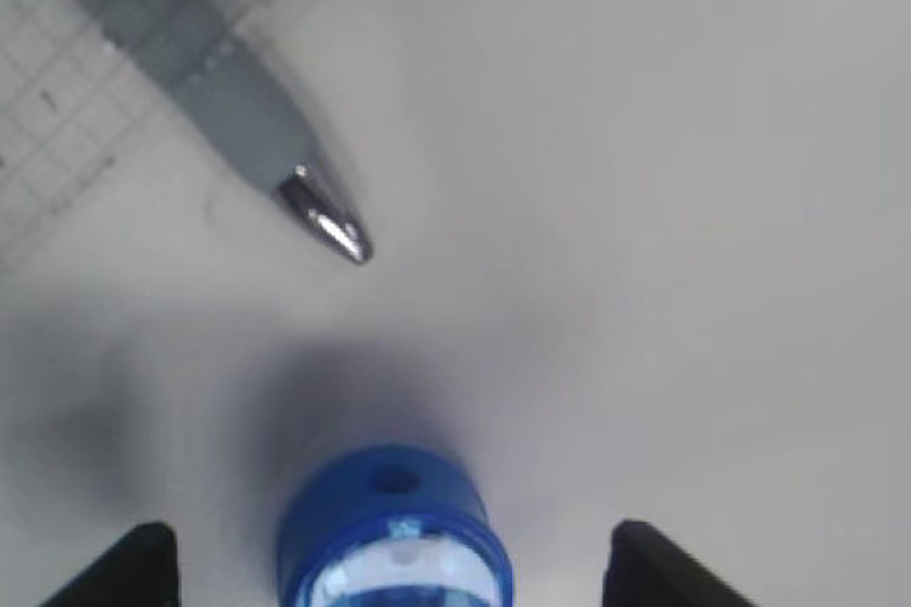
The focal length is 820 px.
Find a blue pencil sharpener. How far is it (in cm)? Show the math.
Location: (394, 567)
Edges: (279, 580), (507, 563)
Size in pixels = √((507 − 279)² + (580 − 563)²) = 229 px
Physical size ≈ 3.4 cm
Distance = focal length × physical size ÷ size in pixels = 820 × 3.4 ÷ 229 = 12.2 cm
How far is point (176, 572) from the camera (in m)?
0.12
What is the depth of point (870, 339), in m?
0.14
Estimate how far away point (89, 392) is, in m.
0.12
